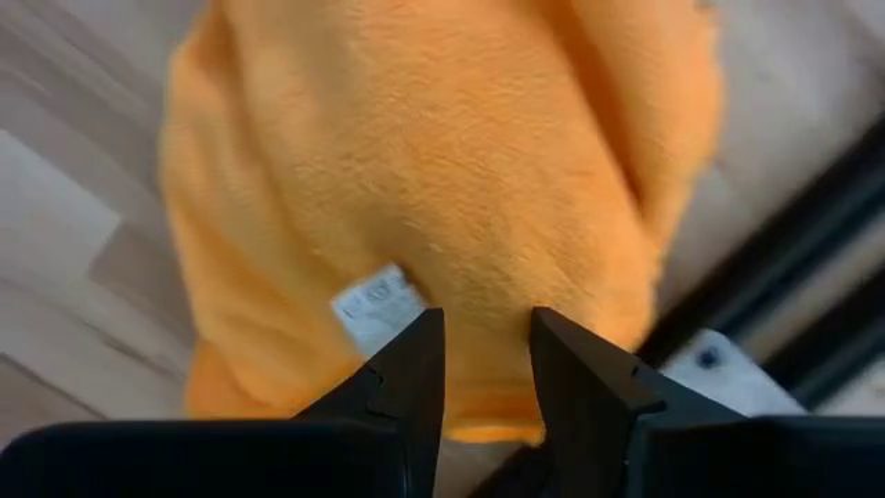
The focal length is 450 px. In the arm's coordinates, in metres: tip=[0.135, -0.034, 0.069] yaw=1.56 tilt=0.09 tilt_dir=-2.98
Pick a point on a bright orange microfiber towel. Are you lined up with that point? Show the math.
Bright orange microfiber towel: at (459, 139)
Going straight down, the gripper lands at: (493, 316)
Error right in the image: about -0.008 m
Error up in the image: about 0.044 m
Image right, in the arm's axes = (cos(yaw), sin(yaw)) = (cos(1.56), sin(1.56)) = (0.011, 1.000)
Image up, in the arm's axes = (-sin(yaw), cos(yaw)) = (-1.000, 0.011)
Move = error right * image right + error up * image up = -0.008 * (0.011, 1.000) + 0.044 * (-1.000, 0.011) = (-0.044, -0.008) m
Goal = tip + move = (0.135, -0.034) + (-0.044, -0.008) = (0.091, -0.042) m
Distance to move = sqrt((-0.044)^2 + (-0.008)^2) = 0.045 m
Lined up (within 0.02 m)? 0.045 >= 0.02, so no
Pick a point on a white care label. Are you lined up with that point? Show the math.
White care label: at (379, 305)
Going straight down, the gripper lands at: (493, 316)
Error right in the image: about -0.029 m
Error up in the image: about 0.003 m
Image right, in the arm's axes = (cos(yaw), sin(yaw)) = (cos(1.56), sin(1.56)) = (0.011, 1.000)
Image up, in the arm's axes = (-sin(yaw), cos(yaw)) = (-1.000, 0.011)
Move = error right * image right + error up * image up = -0.029 * (0.011, 1.000) + 0.003 * (-1.000, 0.011) = (-0.003, -0.029) m
Goal = tip + move = (0.135, -0.034) + (-0.003, -0.029) = (0.132, -0.063) m
Distance to move = sqrt((-0.003)^2 + (-0.029)^2) = 0.029 m
Lined up (within 0.02 m)? 0.029 >= 0.02, so no
